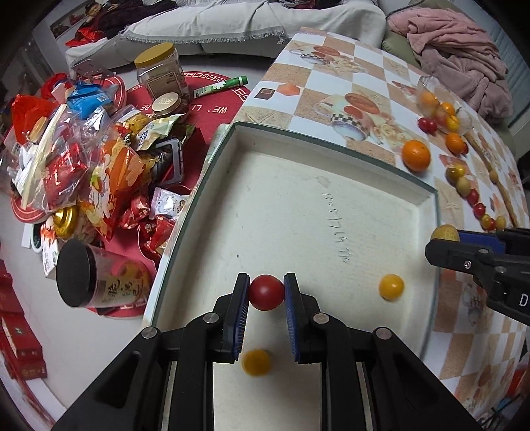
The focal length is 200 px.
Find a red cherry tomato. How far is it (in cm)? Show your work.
Pixel: (267, 292)
Endpoints: (266, 274), (266, 311)
Span in pixels = 311 − 274 = 37 px
Real span ≈ 2.2 cm
Distance = focal length × real span ÷ span in pixels = 200 × 2.2 ÷ 37 = 11.9 cm
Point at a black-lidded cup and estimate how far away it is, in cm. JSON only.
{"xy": [96, 278], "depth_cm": 19.0}
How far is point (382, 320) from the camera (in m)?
0.145
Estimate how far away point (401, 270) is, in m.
0.159
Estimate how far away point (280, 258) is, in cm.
16.0
